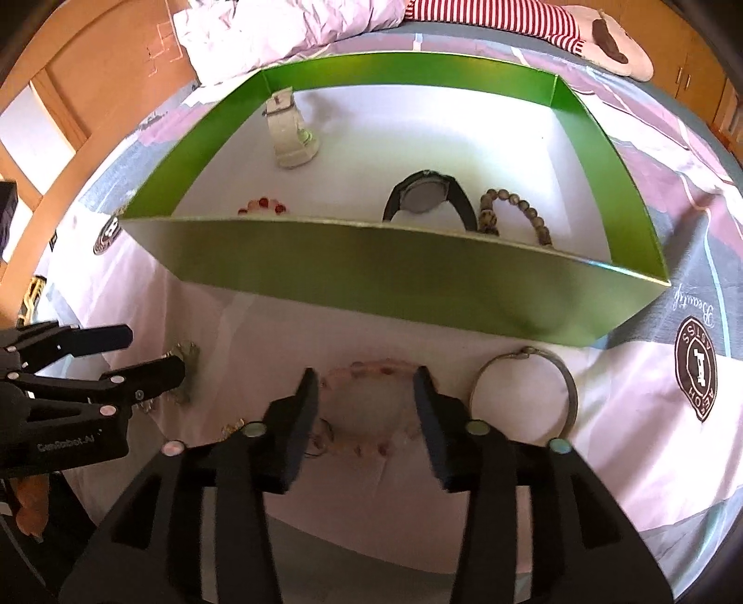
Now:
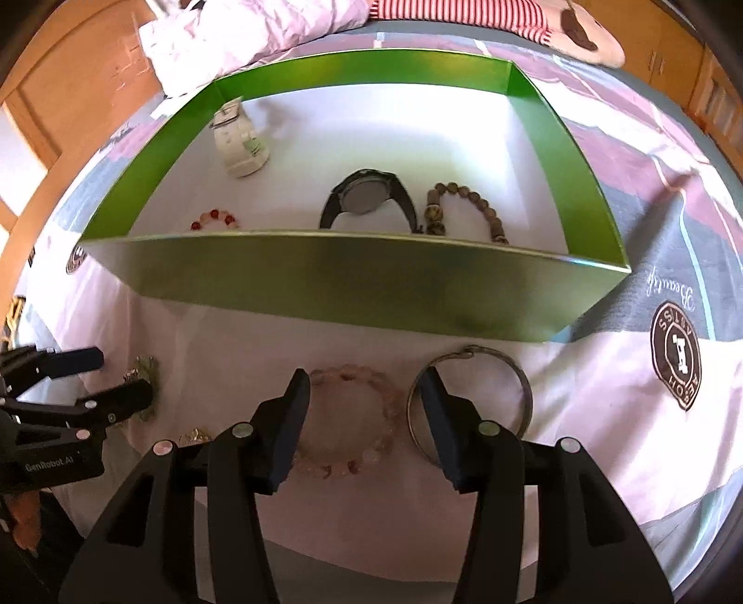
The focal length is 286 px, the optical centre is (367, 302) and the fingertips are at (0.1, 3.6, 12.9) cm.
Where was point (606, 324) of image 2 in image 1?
[639, 333]
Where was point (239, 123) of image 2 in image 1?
[293, 113]
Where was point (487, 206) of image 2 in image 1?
[535, 215]
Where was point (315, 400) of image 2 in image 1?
[353, 391]
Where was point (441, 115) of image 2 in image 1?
[485, 121]
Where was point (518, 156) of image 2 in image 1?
[562, 168]
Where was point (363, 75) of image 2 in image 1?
[407, 76]
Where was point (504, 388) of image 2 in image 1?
[550, 389]
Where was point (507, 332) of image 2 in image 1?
[554, 336]
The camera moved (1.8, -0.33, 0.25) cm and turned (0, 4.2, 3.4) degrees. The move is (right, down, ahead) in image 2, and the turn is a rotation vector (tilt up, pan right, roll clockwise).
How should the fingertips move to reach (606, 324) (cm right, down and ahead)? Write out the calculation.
In image 1: (639, 333)
Lens distortion: too large to triangulate
Depth ≈ 11.5 cm
Right of the camera ≈ 13.1 cm
Down from the camera ≈ 1.2 cm
From the fingertips = (right, down, depth) − fingertips = (13.1, 1.2, 11.5) − (0.1, 3.6, 12.9) = (13.0, -2.4, -1.4) cm
Between the fingers? no
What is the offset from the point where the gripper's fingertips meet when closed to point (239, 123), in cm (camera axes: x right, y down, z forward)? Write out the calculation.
In image 1: (293, 113)
Lens distortion: too large to triangulate
Depth ≈ 16.3 cm
Right of the camera ≈ -9.3 cm
Down from the camera ≈ -13.0 cm
From the fingertips = (right, down, depth) − fingertips = (-9.3, -13.0, 16.3) − (0.1, 3.6, 12.9) = (-9.4, -16.6, 3.4) cm
Between the fingers? no
